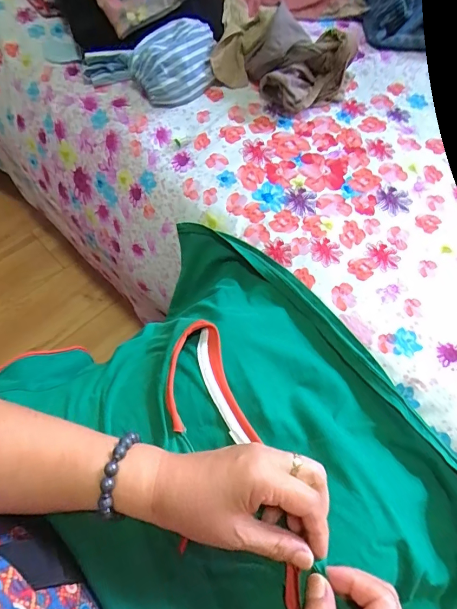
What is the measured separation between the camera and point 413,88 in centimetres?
55.2

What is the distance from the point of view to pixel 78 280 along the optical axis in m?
0.973

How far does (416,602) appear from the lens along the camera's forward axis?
0.350 meters

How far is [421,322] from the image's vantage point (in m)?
0.416

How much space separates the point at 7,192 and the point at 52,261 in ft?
1.018

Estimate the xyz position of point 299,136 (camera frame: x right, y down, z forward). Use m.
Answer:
(0.093, -0.222, 0.527)

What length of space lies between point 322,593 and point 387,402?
18.4cm

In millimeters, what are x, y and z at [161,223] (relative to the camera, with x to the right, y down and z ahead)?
(-88, -106, 524)

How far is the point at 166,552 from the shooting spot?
1.012 ft

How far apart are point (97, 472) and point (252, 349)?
18.3 centimetres

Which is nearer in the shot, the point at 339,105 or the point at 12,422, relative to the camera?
the point at 12,422

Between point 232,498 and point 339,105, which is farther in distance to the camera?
point 339,105

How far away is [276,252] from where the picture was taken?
46.0cm

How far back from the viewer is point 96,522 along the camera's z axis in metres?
0.310

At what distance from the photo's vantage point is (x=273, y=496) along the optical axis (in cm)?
26.1

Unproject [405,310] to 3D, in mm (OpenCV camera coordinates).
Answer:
(189, 6, 422)

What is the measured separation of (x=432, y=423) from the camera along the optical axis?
0.380 meters

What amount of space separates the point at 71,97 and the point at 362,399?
0.579 meters

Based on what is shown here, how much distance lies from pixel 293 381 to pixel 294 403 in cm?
2.4

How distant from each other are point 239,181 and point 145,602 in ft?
1.426

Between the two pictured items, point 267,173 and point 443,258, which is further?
point 267,173

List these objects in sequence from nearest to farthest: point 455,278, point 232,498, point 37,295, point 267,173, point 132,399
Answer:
point 232,498 → point 132,399 → point 455,278 → point 267,173 → point 37,295

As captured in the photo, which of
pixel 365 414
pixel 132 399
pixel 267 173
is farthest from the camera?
pixel 267 173
